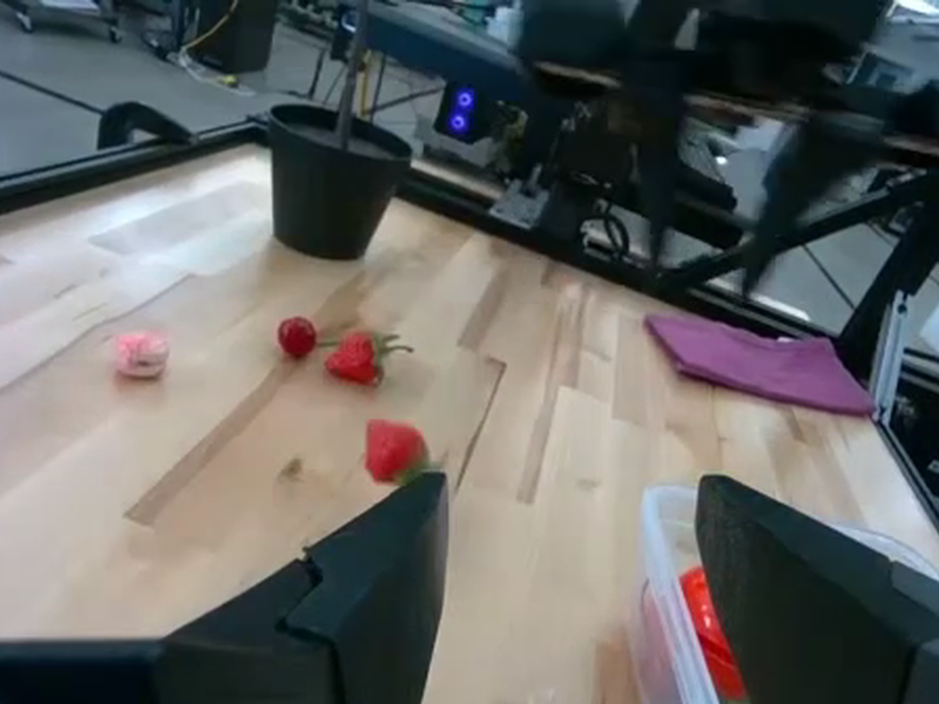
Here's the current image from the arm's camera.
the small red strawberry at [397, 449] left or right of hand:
Left
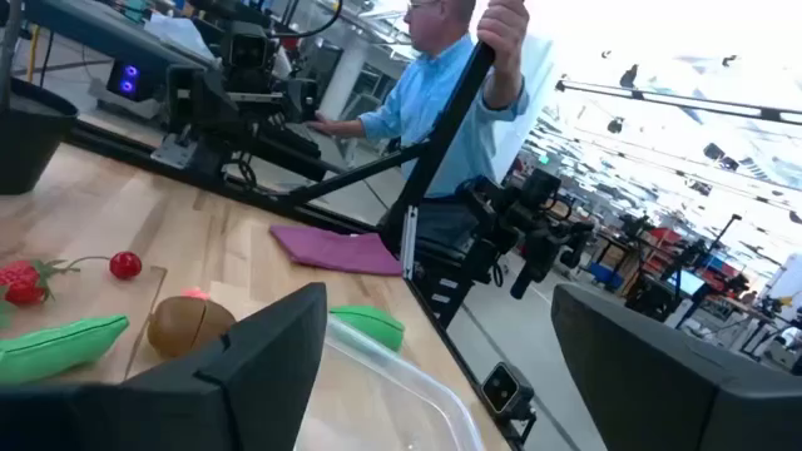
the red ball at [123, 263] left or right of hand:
Left
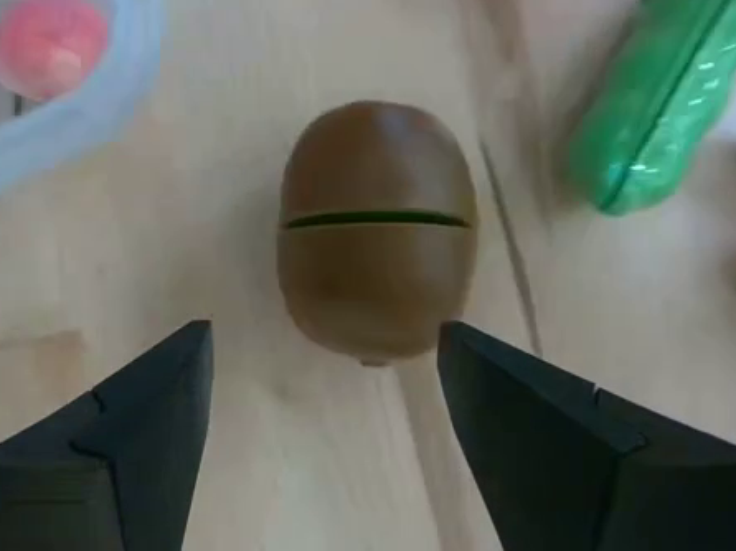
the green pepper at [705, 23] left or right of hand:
Right
